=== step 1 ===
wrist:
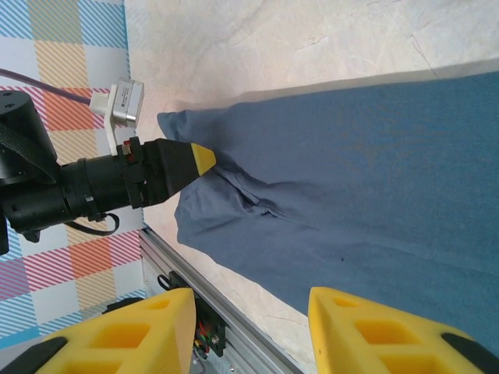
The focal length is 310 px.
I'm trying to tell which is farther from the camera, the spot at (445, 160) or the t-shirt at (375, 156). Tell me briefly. Farther: the t-shirt at (375, 156)
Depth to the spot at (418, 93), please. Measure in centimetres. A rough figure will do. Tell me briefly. Close to 19 cm.
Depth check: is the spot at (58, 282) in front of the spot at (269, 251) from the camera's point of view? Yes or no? no
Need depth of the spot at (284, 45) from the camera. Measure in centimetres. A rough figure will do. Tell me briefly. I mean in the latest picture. 28 cm, roughly.
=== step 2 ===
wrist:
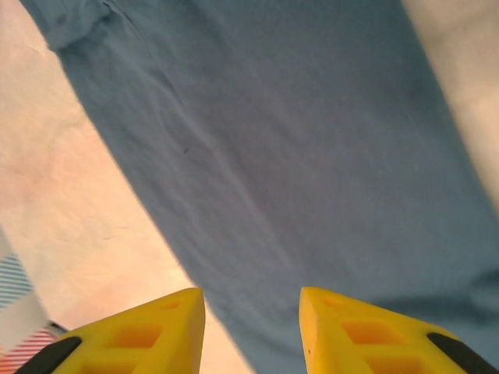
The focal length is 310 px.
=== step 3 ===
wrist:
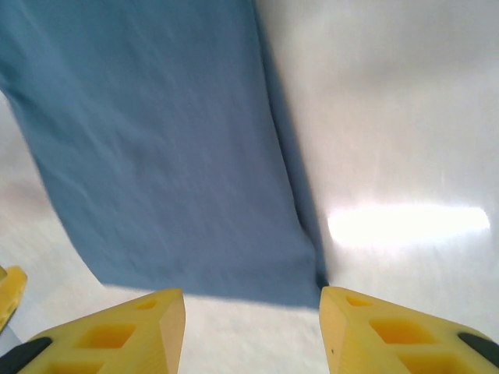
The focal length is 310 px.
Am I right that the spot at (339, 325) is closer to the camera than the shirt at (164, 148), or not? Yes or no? yes
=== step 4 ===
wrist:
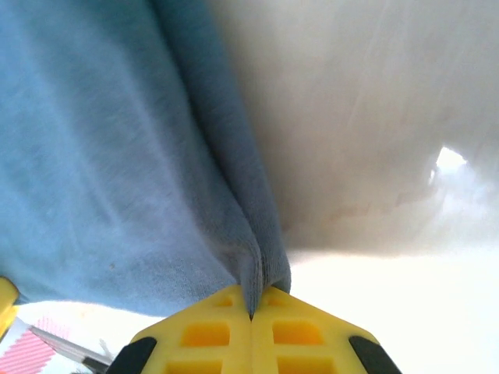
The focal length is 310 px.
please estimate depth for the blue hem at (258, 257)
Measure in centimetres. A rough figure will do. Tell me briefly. About 8 cm.
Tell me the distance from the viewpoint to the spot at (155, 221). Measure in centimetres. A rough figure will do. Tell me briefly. That's 10 cm.
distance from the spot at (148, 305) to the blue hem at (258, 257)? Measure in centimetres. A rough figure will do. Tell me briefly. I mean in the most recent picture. I get 9 cm.
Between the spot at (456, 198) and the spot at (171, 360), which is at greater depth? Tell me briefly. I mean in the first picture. The spot at (456, 198), it's more distant.
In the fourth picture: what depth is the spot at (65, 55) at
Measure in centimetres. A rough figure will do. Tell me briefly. The camera is 8 cm from the spot at (65, 55).
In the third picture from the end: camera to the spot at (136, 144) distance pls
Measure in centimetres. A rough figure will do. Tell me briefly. 24 cm, roughly.
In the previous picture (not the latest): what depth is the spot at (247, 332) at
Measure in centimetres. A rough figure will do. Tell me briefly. Somewhere near 25 cm.
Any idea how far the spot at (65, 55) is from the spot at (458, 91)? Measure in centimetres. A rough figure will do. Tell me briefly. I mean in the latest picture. Somewhere around 9 cm.
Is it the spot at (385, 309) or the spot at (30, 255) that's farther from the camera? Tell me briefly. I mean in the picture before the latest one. It would be the spot at (30, 255).
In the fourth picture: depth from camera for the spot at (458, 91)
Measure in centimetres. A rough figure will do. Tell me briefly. Around 5 cm.
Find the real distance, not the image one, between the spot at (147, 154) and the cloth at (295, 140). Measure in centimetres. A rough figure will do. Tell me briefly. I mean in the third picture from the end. The distance is about 13 cm.
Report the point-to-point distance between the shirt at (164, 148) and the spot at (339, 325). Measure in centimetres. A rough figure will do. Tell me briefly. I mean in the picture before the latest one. I get 15 cm.
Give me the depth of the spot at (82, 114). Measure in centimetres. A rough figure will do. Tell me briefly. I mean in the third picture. Approximately 21 cm.
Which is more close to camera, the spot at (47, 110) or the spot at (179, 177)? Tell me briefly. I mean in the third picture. The spot at (179, 177) is closer.
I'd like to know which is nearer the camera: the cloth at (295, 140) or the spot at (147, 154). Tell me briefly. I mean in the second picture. The nearer one is the cloth at (295, 140).
